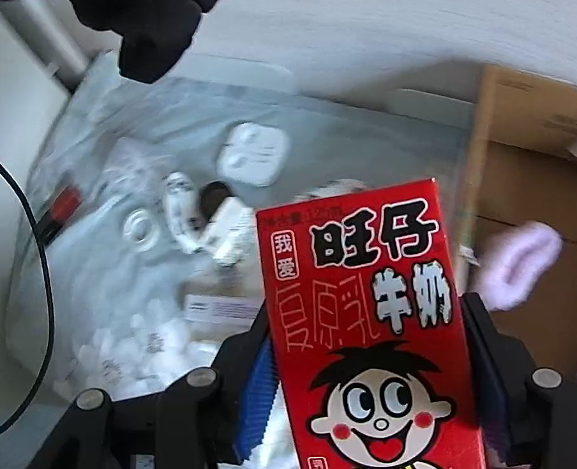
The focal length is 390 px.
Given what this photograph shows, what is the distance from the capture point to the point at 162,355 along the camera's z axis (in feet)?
1.03

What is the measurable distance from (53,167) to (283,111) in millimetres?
262

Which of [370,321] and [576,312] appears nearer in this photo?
[370,321]

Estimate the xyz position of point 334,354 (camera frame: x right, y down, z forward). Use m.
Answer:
(0.011, 0.030, 0.095)

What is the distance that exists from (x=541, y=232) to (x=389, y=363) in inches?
8.57

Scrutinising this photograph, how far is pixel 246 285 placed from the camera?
324 mm

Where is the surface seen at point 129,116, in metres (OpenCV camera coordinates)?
(-0.175, -0.119, 0.384)

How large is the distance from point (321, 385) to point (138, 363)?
0.895 feet

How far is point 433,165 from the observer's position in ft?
1.09

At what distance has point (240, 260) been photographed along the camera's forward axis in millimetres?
331

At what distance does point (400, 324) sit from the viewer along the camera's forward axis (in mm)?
92

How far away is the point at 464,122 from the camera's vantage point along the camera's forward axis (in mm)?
329

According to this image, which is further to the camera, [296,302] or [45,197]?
[45,197]

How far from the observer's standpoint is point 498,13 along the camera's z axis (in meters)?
0.22

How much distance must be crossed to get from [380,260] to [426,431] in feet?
0.15

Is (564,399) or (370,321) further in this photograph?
(370,321)

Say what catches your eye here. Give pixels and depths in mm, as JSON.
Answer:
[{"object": "red milk carton", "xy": [375, 342], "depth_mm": 93}]

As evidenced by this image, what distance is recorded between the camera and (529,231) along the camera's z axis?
9.53 inches
